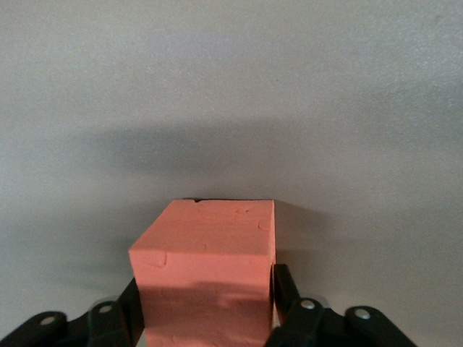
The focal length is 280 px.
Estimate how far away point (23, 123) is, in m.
0.184
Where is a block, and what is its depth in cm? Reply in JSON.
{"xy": [203, 259], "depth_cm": 11.7}
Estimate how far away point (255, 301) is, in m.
0.120
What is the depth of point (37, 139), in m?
0.184
